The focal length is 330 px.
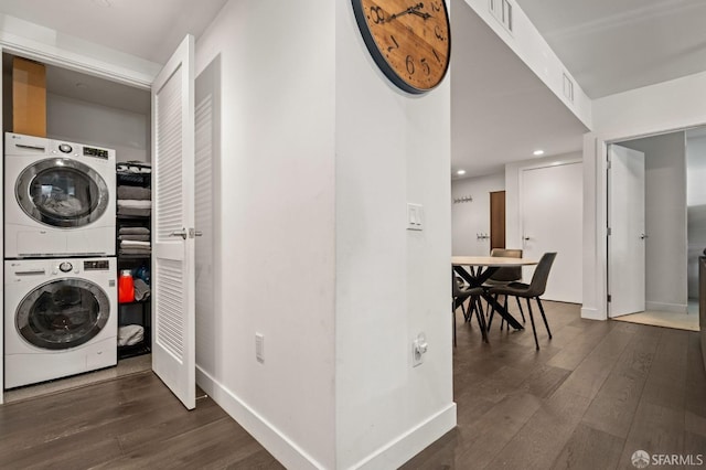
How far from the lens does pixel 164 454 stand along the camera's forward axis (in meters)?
1.46

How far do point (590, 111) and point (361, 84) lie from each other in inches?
155

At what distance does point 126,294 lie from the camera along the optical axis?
8.97 feet

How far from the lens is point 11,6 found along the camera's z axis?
2.00m

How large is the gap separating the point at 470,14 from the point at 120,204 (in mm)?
2924

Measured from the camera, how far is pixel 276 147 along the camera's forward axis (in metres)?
1.48

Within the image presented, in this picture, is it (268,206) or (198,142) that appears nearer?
(268,206)

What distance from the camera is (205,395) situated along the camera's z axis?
2.03 metres

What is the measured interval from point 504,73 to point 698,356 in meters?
2.69

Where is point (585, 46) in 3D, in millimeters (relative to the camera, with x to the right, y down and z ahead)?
(1945, -1576, 2773)

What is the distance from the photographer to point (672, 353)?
8.80 feet

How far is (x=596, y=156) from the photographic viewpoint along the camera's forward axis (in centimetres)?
391

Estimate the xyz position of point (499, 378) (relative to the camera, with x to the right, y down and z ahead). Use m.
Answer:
(0.97, 0.96, 2.20)

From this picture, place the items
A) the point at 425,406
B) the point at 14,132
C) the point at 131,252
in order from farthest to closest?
1. the point at 131,252
2. the point at 14,132
3. the point at 425,406

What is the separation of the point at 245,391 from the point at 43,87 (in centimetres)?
260

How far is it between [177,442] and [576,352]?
2899 mm

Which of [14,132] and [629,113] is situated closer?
[14,132]

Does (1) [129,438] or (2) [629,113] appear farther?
(2) [629,113]

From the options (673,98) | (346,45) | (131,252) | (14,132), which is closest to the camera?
(346,45)

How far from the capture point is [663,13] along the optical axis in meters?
2.39

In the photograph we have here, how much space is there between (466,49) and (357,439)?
94.5 inches

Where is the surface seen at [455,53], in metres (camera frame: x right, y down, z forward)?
(0.73, -1.29, 2.36)

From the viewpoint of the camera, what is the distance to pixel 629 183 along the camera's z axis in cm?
411
